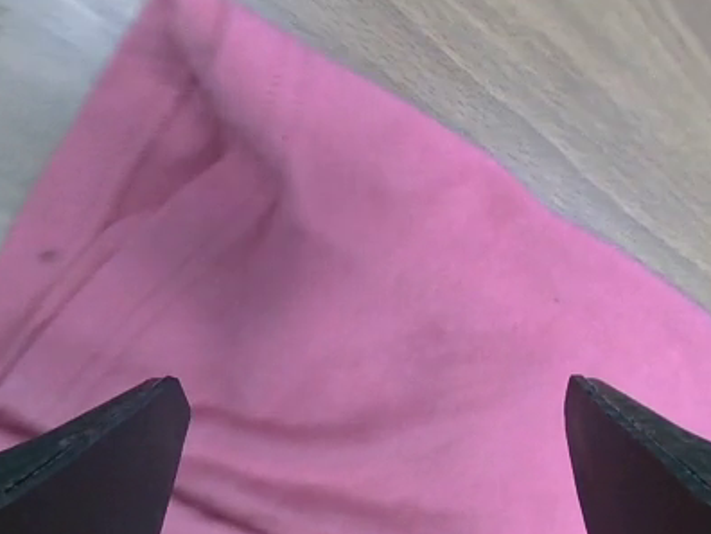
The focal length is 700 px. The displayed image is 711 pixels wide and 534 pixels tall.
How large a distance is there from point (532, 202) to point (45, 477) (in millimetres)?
171

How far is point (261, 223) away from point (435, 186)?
0.177 ft

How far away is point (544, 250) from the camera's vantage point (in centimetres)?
22.9

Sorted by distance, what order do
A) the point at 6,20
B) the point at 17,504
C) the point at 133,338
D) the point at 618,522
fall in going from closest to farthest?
the point at 17,504
the point at 618,522
the point at 6,20
the point at 133,338

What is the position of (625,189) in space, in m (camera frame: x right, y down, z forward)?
(0.091, -0.026, 0.232)

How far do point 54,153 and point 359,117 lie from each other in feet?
0.272

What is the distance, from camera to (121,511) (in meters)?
0.119

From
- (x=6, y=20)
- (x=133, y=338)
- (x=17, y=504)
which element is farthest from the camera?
(x=133, y=338)

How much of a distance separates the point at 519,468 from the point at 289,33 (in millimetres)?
161

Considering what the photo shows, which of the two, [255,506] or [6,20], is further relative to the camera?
[255,506]

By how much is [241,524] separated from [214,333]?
0.209 ft

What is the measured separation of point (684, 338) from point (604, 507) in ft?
0.495

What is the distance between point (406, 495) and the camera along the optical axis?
234mm

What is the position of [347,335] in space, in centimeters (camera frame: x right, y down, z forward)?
(-0.2, 2.1, 21.9)

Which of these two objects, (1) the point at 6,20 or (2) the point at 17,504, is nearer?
(2) the point at 17,504

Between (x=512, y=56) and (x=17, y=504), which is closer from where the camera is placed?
(x=17, y=504)

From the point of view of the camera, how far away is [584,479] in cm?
13.4

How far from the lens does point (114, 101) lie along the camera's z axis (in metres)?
0.192

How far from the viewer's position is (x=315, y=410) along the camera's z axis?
22.1 centimetres

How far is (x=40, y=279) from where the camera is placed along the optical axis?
19.5 centimetres

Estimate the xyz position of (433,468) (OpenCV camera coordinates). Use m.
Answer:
(0.027, 0.069, 0.234)

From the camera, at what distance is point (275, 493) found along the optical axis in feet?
0.730

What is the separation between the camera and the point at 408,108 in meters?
0.211
